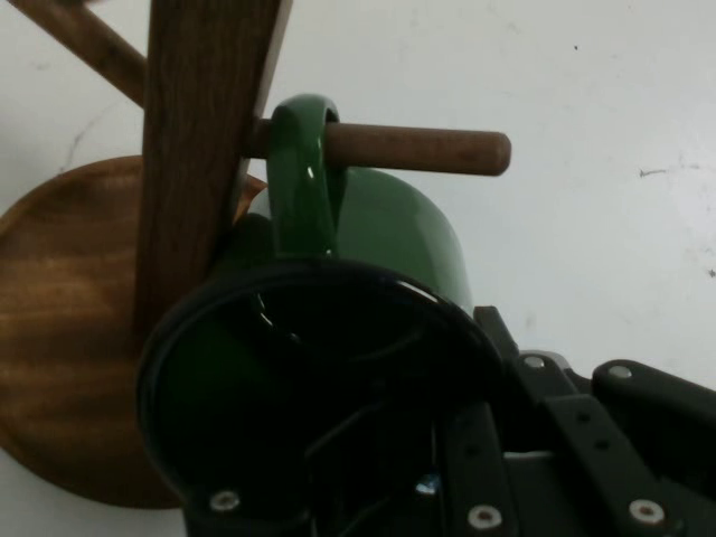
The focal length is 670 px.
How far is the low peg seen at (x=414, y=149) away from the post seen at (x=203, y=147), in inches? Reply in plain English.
~1.7 inches

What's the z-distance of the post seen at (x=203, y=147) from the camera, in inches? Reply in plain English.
It's 5.3 inches away.

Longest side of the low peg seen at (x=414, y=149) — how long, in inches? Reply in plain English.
1.6 inches end to end.

